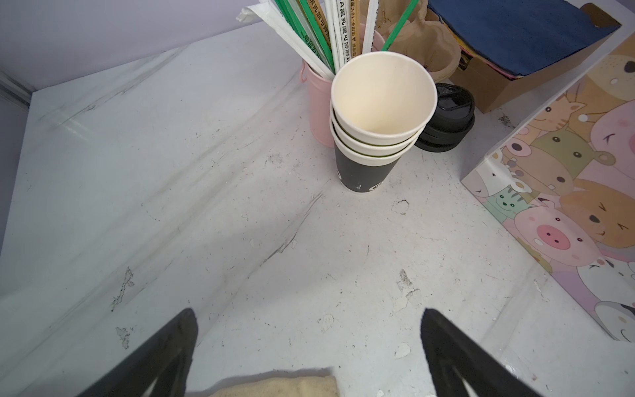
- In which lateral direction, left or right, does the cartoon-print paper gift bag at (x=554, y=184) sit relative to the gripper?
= right
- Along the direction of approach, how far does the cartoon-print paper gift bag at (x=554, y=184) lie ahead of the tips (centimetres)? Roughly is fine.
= 12
